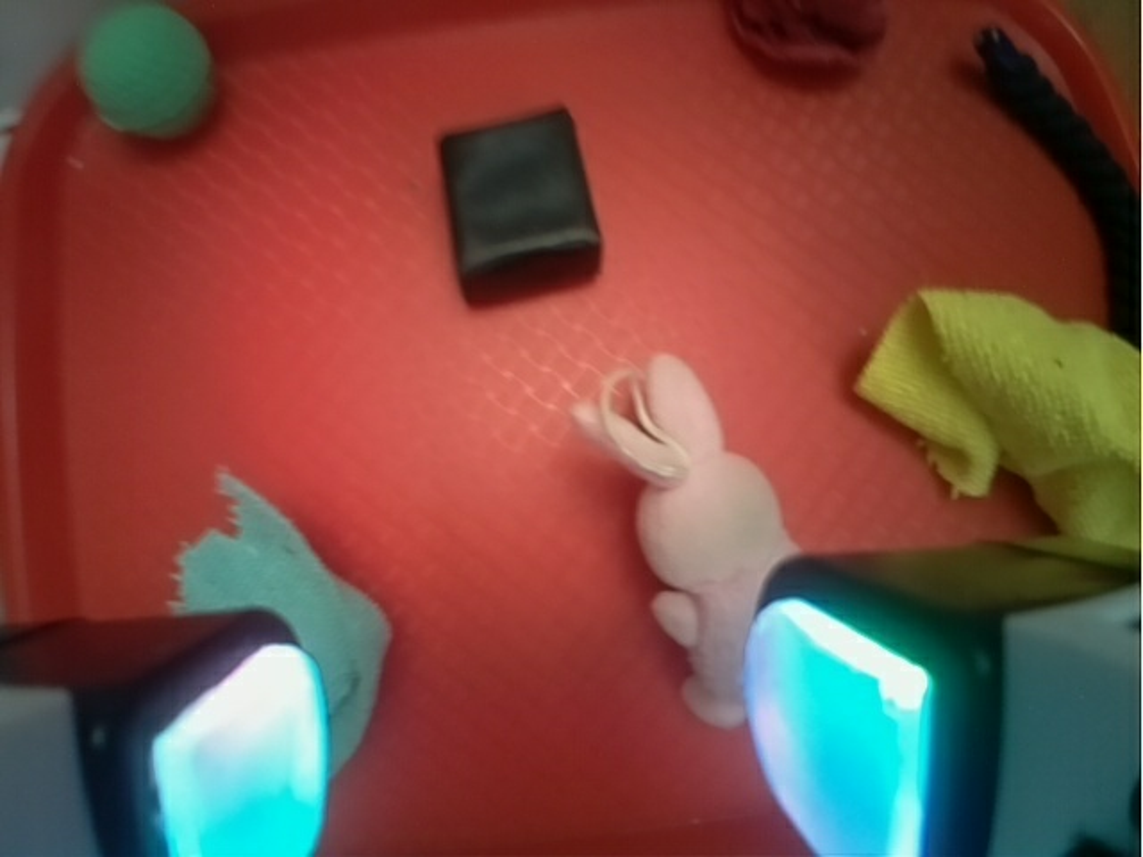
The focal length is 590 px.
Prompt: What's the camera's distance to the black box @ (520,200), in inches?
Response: 6.5

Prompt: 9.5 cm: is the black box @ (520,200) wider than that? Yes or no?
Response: no

